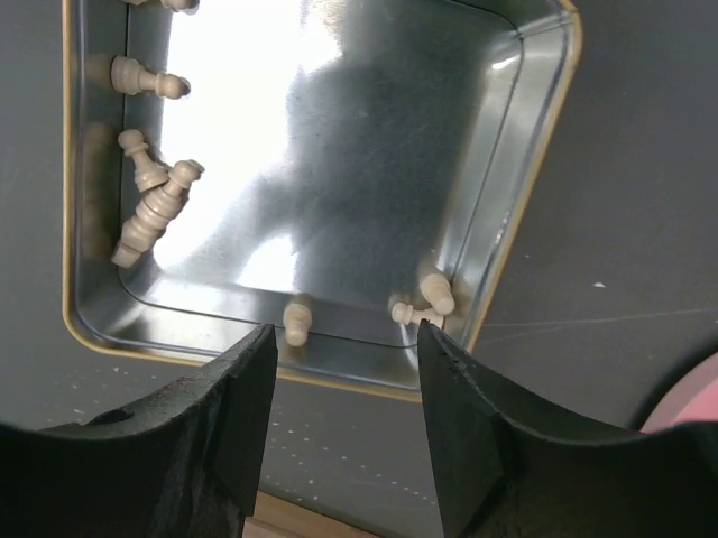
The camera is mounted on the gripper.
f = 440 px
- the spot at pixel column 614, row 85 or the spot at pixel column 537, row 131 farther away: spot at pixel column 614, row 85
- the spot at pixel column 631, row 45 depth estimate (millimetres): 213
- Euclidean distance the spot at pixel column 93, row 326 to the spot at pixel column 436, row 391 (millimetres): 168
